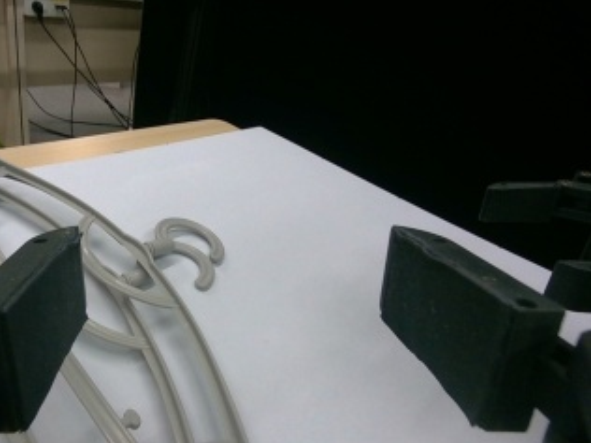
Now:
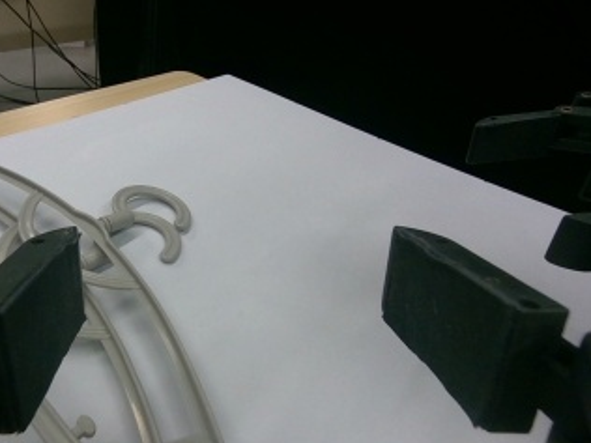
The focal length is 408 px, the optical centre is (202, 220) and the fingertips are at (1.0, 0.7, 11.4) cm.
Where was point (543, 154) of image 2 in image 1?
[549, 217]
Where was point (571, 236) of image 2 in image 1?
[563, 281]
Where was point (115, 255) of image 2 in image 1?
[157, 276]
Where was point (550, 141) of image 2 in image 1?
[552, 208]
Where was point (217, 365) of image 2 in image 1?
[246, 382]
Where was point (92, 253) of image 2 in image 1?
[137, 272]
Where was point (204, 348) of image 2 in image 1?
[235, 367]
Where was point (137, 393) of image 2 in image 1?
[173, 400]
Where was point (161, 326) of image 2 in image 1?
[196, 341]
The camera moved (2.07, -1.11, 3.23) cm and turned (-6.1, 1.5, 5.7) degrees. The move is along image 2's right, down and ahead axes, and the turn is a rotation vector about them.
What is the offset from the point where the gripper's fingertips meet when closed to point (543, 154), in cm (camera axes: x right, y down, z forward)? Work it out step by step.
Same point in image 1: (549, 217)
Lens distortion: small, but the shift is too small to rely on once the turn is undone
Estimated depth ≈ 21.2 cm
Right of the camera ≈ 18.0 cm
Down from the camera ≈ -3.5 cm
Offset = (right, down, depth) − fingertips = (18.0, -3.5, 21.2) − (1.0, 0.7, 11.4) = (17.0, -4.2, 9.8) cm
Is that point where the fingertips would close? no
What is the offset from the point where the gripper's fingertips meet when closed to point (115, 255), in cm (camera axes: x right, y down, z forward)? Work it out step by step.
Same point in image 1: (157, 276)
Lens distortion: small
With the camera's turn undone = (157, 276) rotated by (6.1, -1.5, -5.7) degrees = (150, 237)
Parallax in x = 150 − 115 = 35 px
Pixels from centre = 150 − 202 = -52 px
Depth = (focal length × move right − pixels from centre × move ahead) / parallax = (408 × 2.07 − (-52) × 3.23) / 35 = (844.56 − (-167.96)) / 35 = 1012.52 / 35 = 28.9 cm
Right of the camera = (x − centre x) × depth / focal length = (115 − 202) × 28.9 / 408 = -6.2 cm
Down from the camera = (y − centre y) × depth / focal length = (255 − 220) × 28.9 / 408 = 2.5 cm
Offset = (right, down, depth) − fingertips = (-6.2, 2.5, 28.9) − (1.0, 0.7, 11.4) = (-7.2, 1.8, 17.5) cm
Is that point where the fingertips would close? no
